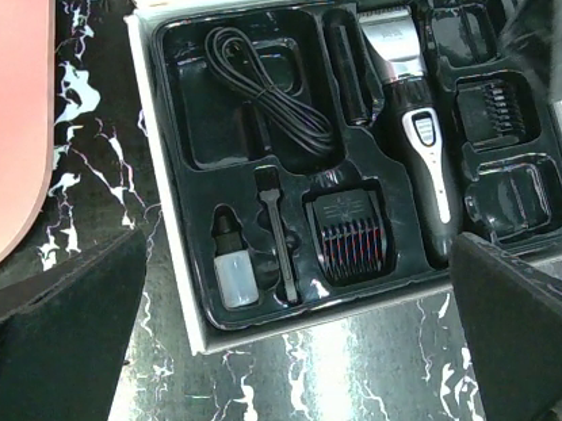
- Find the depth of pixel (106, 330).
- ~12.4 centimeters
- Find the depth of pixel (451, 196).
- ~34.1 centimeters
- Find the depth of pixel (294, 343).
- ~36.7 centimeters
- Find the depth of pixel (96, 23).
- ~37.3 centimeters
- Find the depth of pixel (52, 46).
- ~34.6 centimeters
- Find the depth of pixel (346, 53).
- ~33.9 centimeters
